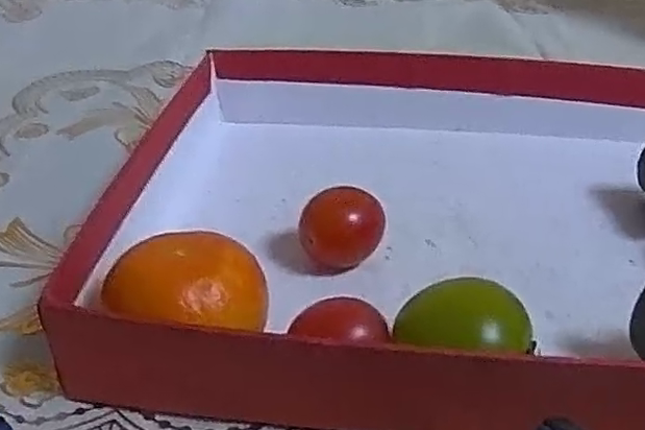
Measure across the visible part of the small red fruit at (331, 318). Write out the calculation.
True span ~ 2.3 cm
Edge pixels: (297, 316), (385, 322)
Apparent span = sqrt((385 - 297)**2 + (322 - 316)**2) = 88 px
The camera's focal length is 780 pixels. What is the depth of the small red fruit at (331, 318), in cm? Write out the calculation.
Distance from the camera = focal length * true span / apparent span = 780 * 2.3 / 88 = 20.4 cm
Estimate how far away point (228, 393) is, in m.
0.193
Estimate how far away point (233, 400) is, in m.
0.194
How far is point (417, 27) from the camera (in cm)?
47.8
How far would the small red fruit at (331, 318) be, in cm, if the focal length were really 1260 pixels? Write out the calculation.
Distance from the camera = focal length * true span / apparent span = 1260 * 2.3 / 88 = 32.9 cm
